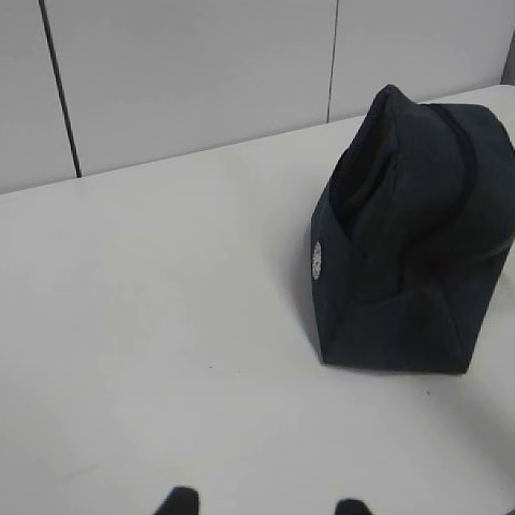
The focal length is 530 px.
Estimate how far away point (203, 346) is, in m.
0.46
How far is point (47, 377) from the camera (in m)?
0.44
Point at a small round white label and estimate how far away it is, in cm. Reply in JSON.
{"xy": [318, 247], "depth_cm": 46.0}
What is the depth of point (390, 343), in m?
0.43
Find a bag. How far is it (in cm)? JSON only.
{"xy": [427, 199], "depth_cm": 38.4}
